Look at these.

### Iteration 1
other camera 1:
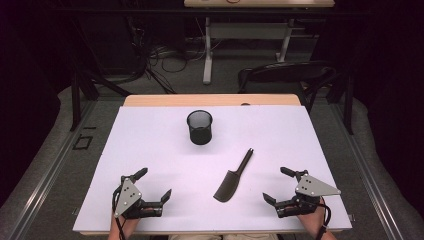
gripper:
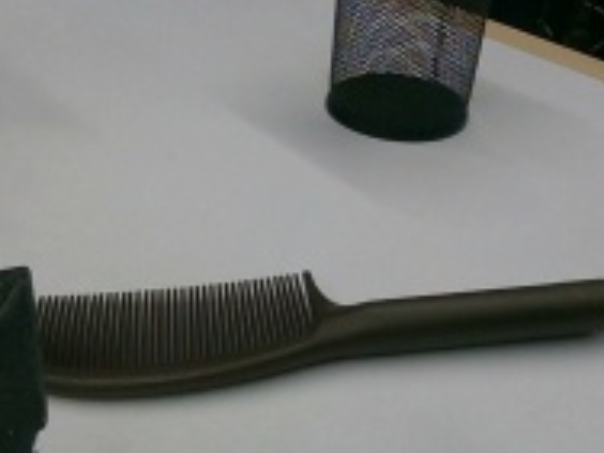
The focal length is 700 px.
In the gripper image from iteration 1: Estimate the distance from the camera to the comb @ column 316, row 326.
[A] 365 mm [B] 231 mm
B
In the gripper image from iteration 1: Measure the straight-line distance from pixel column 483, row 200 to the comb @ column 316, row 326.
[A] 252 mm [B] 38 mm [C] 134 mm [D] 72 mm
C

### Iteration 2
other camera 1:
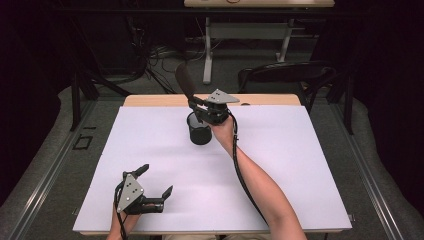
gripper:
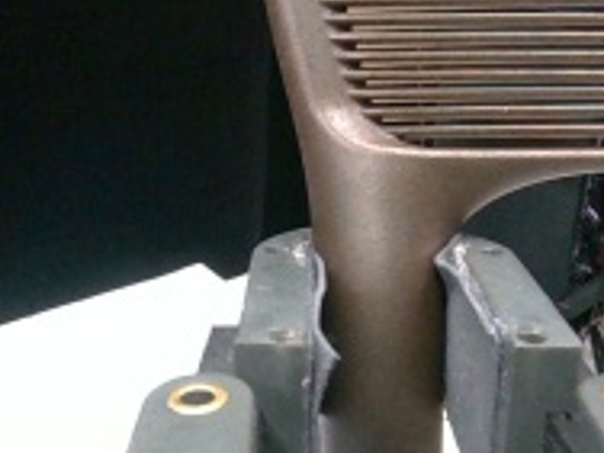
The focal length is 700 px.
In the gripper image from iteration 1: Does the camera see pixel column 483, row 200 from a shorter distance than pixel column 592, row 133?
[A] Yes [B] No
A
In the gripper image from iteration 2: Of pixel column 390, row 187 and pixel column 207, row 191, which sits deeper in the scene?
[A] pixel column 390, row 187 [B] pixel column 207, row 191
B
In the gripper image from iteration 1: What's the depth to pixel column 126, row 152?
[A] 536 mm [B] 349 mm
B
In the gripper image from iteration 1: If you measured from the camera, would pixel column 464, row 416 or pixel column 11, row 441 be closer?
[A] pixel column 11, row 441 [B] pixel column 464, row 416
A
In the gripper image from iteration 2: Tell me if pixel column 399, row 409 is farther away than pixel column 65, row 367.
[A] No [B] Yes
A
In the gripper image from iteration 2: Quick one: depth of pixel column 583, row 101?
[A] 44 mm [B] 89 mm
B
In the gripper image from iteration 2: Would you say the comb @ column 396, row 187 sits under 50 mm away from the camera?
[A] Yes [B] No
B
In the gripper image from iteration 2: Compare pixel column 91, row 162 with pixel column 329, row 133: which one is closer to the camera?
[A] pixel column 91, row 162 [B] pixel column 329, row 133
B
